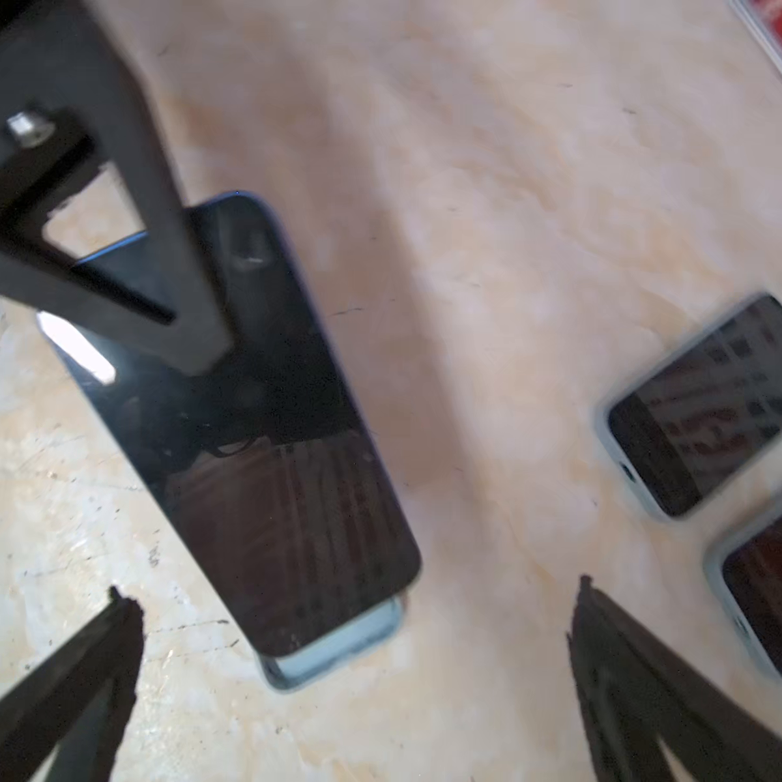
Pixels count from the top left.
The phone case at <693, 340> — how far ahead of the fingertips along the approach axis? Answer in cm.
18.2 centimeters ahead.
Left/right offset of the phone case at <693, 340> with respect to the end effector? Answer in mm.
It's 205 millimeters right.
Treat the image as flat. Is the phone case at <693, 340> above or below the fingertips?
The phone case at <693, 340> appears above the fingertips in the image.
